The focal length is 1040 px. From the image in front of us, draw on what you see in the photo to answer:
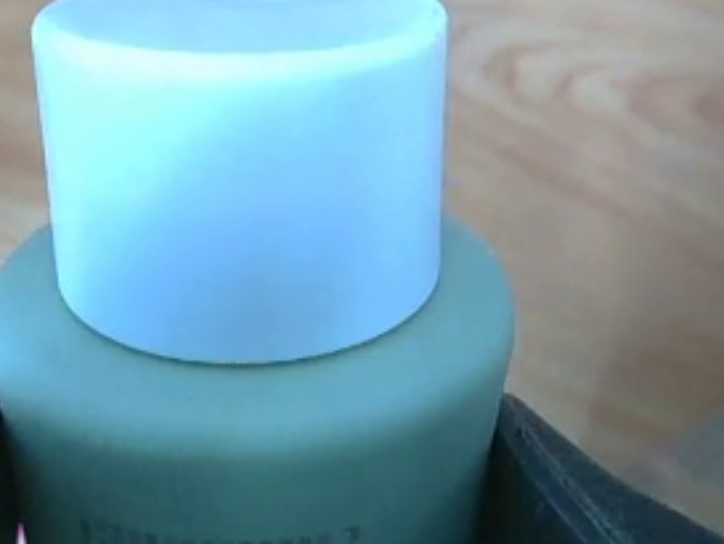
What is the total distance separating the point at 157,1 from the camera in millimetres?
113

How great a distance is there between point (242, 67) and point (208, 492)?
4.2 centimetres

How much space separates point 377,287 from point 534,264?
17.6cm

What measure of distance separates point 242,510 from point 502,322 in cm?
3.7

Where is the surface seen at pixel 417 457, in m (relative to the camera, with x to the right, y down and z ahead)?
(0.006, 0.020, 0.110)

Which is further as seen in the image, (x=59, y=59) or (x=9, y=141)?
(x=9, y=141)

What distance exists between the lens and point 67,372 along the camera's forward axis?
108mm

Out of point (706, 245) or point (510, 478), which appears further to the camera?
point (706, 245)

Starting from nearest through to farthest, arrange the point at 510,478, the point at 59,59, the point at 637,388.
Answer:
the point at 59,59
the point at 510,478
the point at 637,388

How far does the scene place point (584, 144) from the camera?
0.933ft

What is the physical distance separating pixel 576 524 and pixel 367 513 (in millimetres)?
22

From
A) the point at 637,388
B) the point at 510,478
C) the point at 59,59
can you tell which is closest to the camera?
the point at 59,59

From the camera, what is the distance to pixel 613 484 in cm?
10.9

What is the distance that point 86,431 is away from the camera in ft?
0.344

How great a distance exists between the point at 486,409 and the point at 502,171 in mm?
173

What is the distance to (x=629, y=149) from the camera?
284mm

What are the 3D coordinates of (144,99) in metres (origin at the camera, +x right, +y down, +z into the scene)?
(-0.021, -0.016, 0.097)

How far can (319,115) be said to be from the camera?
9.9 centimetres

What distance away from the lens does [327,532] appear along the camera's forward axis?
108 mm

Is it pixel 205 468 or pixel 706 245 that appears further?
pixel 706 245

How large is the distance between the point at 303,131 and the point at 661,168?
7.98 inches

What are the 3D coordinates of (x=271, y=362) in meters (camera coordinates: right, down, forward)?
(-0.010, 0.009, 0.108)

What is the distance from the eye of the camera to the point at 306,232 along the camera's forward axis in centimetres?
10.3
